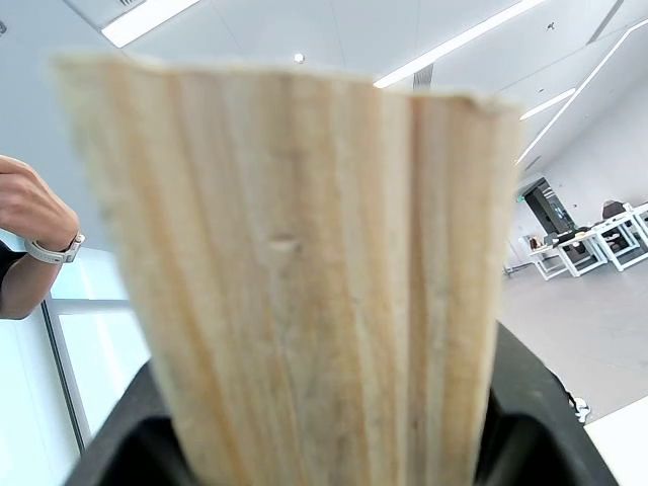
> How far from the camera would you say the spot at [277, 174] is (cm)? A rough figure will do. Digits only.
4
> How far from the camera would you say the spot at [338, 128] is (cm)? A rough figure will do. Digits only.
4
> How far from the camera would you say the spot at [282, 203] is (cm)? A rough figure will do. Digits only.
4
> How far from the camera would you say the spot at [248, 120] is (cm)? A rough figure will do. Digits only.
4
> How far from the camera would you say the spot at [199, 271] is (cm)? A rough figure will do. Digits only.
5
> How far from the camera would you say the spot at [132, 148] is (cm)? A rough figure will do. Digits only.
4
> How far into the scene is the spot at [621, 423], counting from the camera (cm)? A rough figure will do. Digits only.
62
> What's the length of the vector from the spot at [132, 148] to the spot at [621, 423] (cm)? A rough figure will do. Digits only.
91
